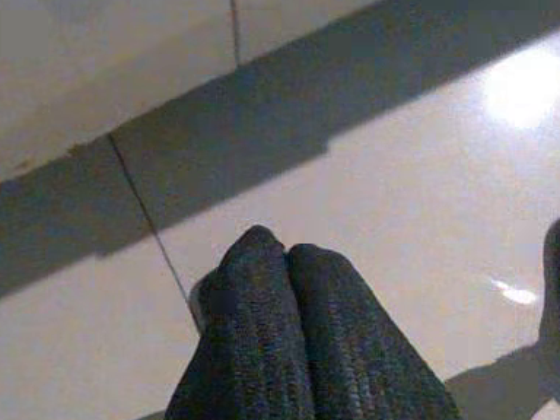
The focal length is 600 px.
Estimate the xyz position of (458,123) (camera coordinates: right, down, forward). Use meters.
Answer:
(0.190, -0.093, 0.649)

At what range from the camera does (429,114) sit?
64.8cm

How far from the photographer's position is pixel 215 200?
62.8cm

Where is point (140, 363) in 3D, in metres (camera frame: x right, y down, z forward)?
(-0.146, 0.162, 0.616)

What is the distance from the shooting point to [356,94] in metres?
0.64

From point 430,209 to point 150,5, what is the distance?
0.38 m

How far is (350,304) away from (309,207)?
1.838ft

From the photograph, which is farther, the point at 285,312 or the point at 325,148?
the point at 325,148

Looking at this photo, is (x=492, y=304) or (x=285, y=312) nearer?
(x=285, y=312)

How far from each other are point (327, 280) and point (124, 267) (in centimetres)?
57.0

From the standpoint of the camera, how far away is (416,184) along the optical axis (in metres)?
0.64

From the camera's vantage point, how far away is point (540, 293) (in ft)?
2.08

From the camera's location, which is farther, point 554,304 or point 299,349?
point 554,304

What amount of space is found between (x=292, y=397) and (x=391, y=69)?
61.9cm

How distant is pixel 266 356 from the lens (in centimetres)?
6.7

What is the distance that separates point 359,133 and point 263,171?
0.11m

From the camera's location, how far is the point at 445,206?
64.0 centimetres

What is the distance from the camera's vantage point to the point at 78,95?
448 millimetres

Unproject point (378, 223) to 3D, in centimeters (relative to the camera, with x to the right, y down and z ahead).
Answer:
(10.3, 1.5, 63.5)

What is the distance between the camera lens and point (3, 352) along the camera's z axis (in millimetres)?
613

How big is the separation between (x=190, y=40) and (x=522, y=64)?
390 millimetres
